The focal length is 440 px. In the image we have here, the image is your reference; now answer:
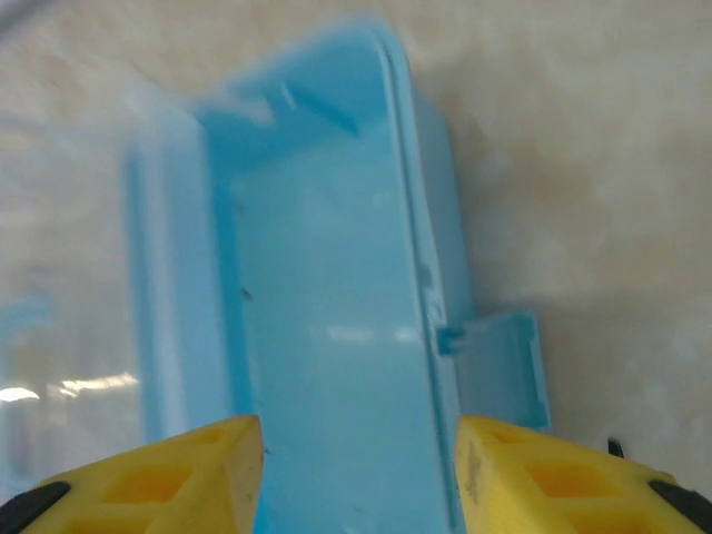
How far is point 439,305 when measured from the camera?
0.468 ft

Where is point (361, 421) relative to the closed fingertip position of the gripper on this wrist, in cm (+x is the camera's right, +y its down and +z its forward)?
(0.2, 4.3, 13.5)

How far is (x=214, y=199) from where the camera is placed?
0.897 feet

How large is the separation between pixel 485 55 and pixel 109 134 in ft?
0.965

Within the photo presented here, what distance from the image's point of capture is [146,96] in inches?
12.64

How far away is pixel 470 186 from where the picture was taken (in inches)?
7.94

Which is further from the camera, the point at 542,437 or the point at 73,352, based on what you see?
the point at 73,352

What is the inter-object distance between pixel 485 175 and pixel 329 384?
0.439 feet

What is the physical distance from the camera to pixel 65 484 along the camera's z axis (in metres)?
0.063

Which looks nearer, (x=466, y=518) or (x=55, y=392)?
(x=466, y=518)

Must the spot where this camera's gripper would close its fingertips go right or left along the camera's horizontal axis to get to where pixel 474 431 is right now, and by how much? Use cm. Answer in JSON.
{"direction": "right", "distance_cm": 2.1}

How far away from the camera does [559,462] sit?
0.070 metres

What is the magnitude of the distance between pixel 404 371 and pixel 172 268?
0.596 ft

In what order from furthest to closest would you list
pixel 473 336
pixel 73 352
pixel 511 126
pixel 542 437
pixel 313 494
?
pixel 73 352 > pixel 313 494 > pixel 511 126 > pixel 473 336 > pixel 542 437

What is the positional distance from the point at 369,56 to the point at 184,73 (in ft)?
0.629

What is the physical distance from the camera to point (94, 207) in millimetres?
355

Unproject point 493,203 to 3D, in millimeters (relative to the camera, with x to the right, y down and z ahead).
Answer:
(62, -31, 197)

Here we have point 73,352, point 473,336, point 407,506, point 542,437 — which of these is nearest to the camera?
point 542,437

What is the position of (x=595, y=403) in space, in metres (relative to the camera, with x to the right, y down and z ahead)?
(0.097, 0.053, 0.176)

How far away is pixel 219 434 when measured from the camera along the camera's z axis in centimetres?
8.0

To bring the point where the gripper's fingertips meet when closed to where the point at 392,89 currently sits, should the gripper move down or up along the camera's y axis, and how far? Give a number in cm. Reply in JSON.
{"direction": "up", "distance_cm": 9.9}

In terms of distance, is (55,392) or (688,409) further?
(55,392)

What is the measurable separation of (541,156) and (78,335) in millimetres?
377

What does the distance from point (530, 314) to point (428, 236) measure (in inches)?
2.83

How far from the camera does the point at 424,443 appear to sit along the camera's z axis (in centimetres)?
21.0

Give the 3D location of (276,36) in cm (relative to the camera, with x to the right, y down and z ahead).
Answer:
(-4.8, -14.1, 25.9)

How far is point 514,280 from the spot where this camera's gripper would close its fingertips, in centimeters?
12.4
